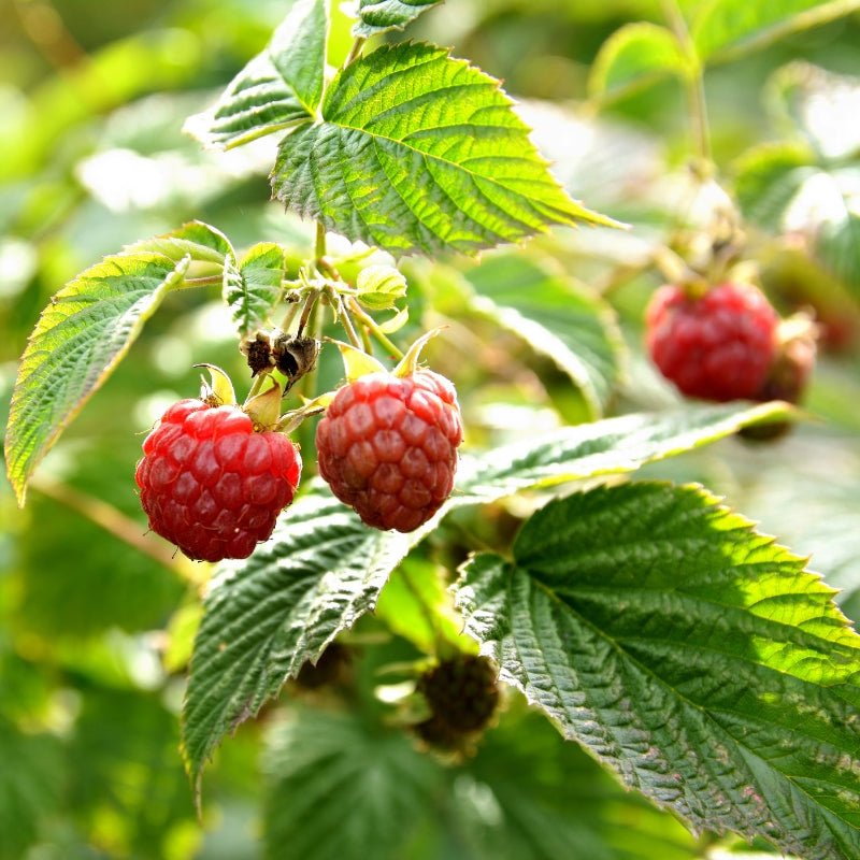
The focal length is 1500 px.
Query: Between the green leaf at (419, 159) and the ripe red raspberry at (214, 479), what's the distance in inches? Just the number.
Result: 1.8
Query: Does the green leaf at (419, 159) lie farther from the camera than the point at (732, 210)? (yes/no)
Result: no
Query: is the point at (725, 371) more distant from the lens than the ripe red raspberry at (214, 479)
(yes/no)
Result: yes
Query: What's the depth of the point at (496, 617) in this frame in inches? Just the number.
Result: 7.5
